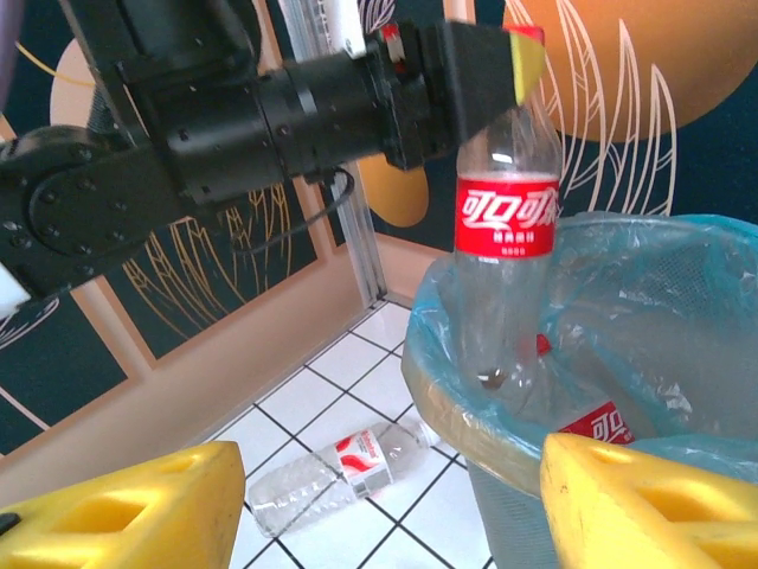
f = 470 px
The red-orange label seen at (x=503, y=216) or the bin seen at (x=651, y=307): which is closer to the fingertips of the gripper?
the red-orange label
Based on this camera view, which vertical direction (down or up) increases the gripper's clearance from the red-capped bottle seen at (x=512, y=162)?
down
Versus the red-capped bottle, is the bin seen at (x=651, y=307) closer or farther in camera depth?
farther
To get to the red-capped bottle, must the bin seen at (x=651, y=307) move right or left in the picture?
left
